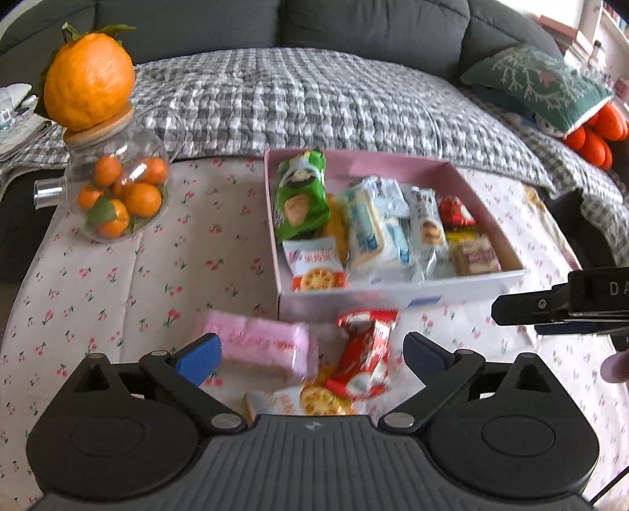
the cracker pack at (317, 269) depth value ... 24.9cm.
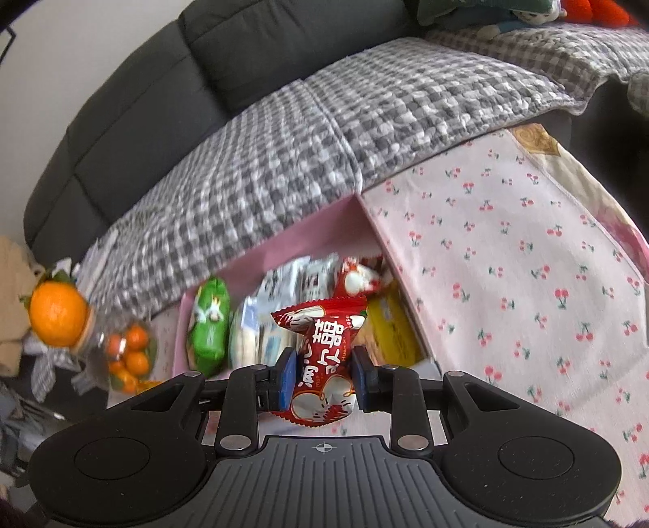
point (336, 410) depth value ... 13.2cm.
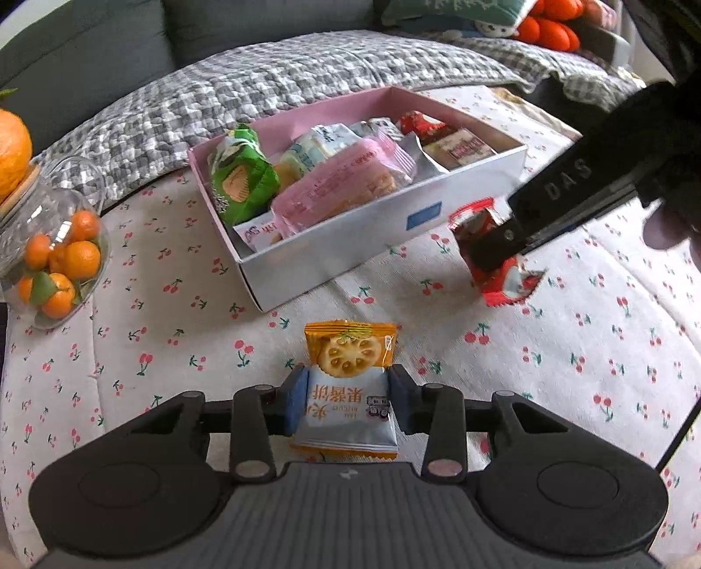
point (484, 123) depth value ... 25.3cm.
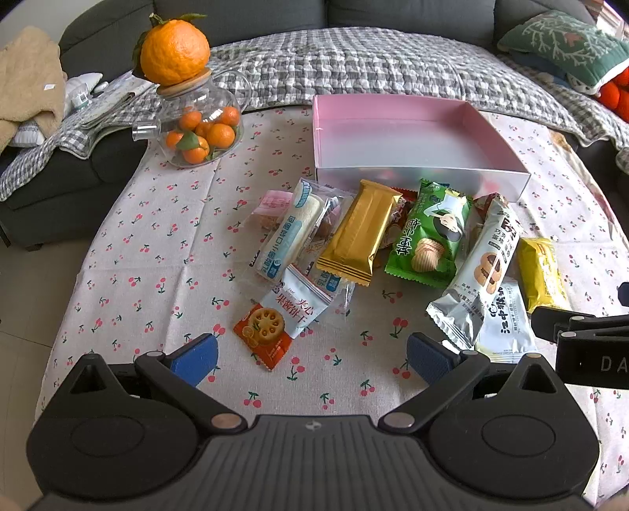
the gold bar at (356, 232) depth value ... 22.4cm.
